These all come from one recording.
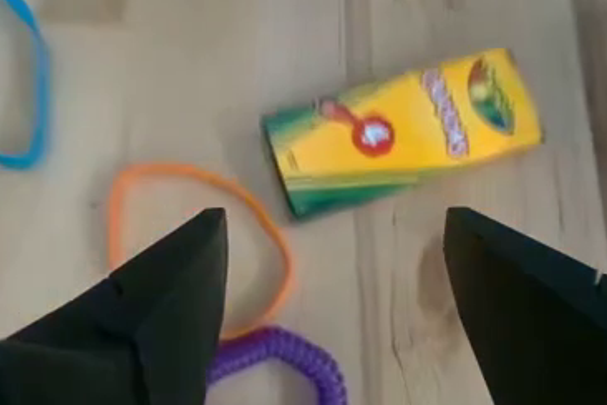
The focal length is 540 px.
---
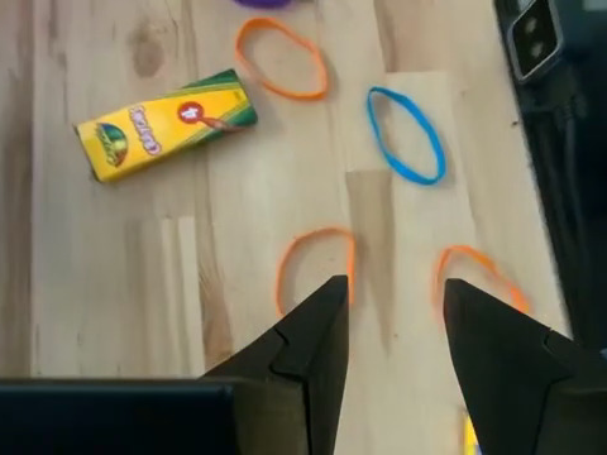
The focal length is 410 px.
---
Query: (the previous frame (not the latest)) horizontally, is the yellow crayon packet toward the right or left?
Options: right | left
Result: right
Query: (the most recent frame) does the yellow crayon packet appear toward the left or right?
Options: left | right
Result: left
